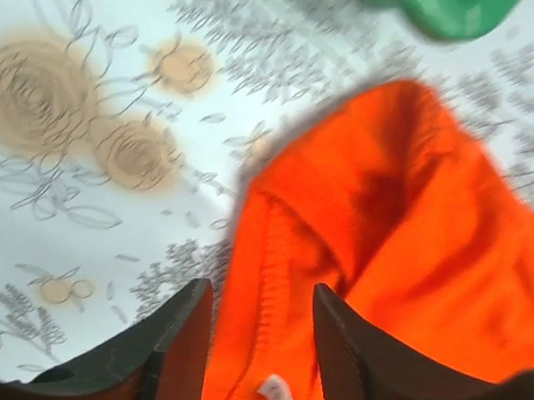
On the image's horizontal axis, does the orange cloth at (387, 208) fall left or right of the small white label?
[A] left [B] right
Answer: [B] right
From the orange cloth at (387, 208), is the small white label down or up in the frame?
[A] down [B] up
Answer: [A] down
